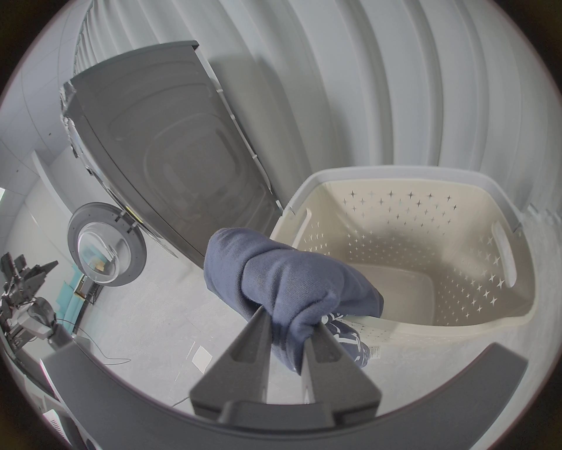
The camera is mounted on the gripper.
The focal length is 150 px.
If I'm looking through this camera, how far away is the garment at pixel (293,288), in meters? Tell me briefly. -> The garment at pixel (293,288) has a depth from the camera of 0.070 meters.
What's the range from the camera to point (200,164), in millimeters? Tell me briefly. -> In camera coordinates, point (200,164) has a depth of 351 millimeters.
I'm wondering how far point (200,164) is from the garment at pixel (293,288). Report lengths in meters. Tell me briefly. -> As the crow flies, the garment at pixel (293,288) to point (200,164) is 0.399 meters.
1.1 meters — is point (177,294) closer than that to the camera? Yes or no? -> yes
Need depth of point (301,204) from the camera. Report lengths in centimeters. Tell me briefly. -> The range from the camera to point (301,204) is 30.3 centimeters.
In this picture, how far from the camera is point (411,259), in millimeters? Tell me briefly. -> Along the camera's viewing axis, point (411,259) is 334 millimeters out.
